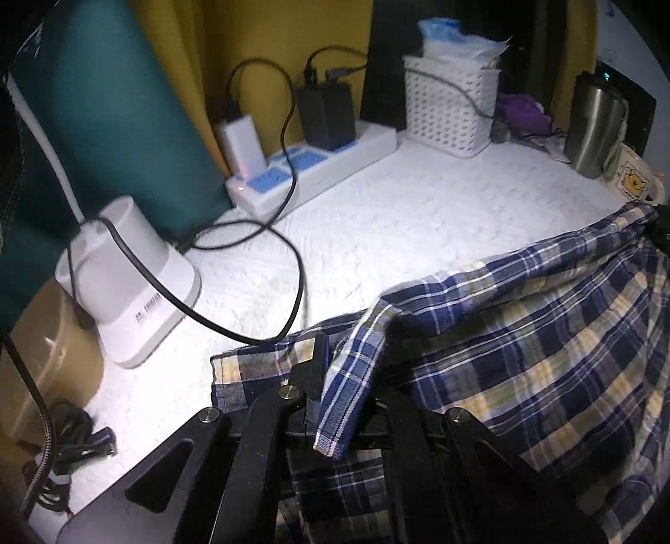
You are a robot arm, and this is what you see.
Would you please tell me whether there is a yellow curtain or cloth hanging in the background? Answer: Yes, there is.
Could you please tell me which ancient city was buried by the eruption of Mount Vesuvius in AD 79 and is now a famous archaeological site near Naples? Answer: Pompeii
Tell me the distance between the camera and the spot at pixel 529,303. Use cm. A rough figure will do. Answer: It's roughly 12cm from the lens.
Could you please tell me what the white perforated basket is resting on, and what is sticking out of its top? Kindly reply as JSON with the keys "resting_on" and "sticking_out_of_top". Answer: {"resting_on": "white table surface", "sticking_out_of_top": "blue and white plastic packaging"}
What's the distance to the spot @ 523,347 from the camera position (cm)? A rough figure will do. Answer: The spot @ 523,347 sits about 10cm away.
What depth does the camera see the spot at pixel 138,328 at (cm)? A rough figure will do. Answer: Looks like 15cm.
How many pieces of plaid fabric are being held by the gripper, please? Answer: The gripper is holding one piece of plaid fabric.
